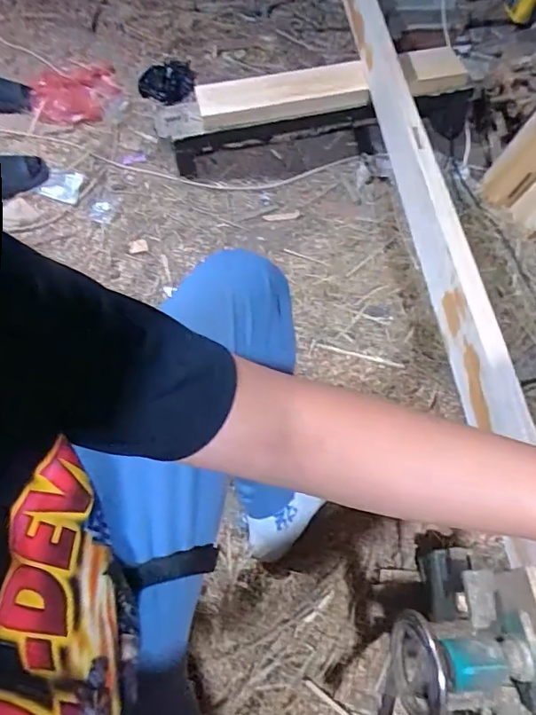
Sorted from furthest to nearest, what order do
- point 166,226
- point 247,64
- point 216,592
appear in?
point 247,64 > point 166,226 > point 216,592

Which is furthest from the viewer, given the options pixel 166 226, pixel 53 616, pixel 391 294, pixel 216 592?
pixel 166 226

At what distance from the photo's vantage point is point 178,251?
1285 mm

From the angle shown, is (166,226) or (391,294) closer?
(391,294)

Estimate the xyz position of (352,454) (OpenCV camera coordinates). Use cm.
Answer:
(5.6, 6.5, 35.2)

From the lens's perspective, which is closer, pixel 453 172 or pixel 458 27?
pixel 453 172

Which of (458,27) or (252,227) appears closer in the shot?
(252,227)

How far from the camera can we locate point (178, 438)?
1.105 ft

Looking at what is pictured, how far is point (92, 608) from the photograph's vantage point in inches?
11.85

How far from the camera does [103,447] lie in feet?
1.086

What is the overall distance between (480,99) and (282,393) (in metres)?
1.415

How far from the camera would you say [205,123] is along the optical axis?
4.069 ft

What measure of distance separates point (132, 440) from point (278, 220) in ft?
3.581

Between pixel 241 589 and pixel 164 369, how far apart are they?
62.1 centimetres

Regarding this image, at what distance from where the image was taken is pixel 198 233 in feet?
4.219

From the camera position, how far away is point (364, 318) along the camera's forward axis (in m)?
1.099

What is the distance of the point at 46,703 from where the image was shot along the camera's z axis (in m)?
0.242

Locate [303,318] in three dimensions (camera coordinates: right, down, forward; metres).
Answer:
(0.076, -0.084, 1.122)

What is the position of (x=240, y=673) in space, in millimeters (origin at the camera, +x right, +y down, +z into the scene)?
(-43, 481, 803)

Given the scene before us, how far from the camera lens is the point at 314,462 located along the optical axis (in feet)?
1.167

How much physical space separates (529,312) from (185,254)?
78.7 centimetres

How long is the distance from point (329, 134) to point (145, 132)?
49.8 cm

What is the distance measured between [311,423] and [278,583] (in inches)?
24.54
